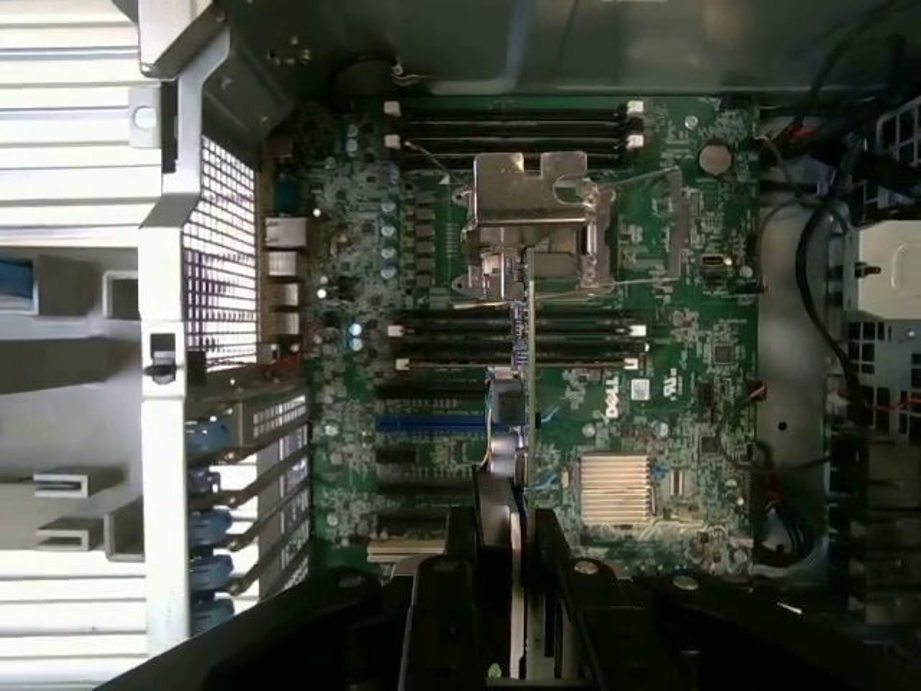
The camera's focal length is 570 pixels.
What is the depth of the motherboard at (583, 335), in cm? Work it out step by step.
Actual size: about 28.4 cm
Edge pixels: (305, 335), (756, 335)
Size in the image = 756 - 305 = 451 px
Distance from the camera = focal length * actual size / size in the image = 570 * 28.4 / 451 = 35.9 cm
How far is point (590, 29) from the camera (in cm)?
28.0
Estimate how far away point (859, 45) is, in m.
0.293
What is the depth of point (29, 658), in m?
0.396
